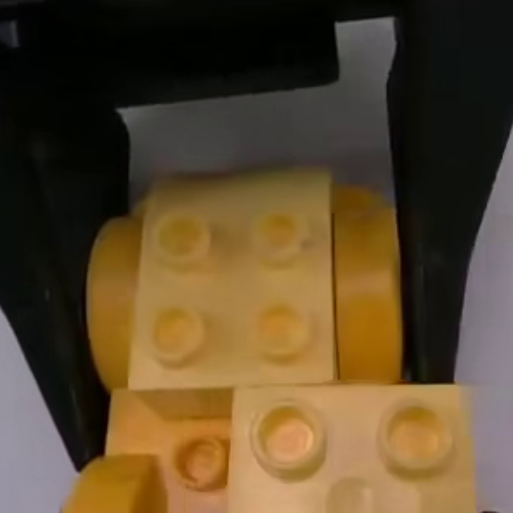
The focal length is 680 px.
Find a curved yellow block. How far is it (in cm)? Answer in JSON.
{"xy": [116, 250], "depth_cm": 11.4}
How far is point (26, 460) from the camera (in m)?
0.14
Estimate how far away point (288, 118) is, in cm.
17.1
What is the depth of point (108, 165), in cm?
13.3
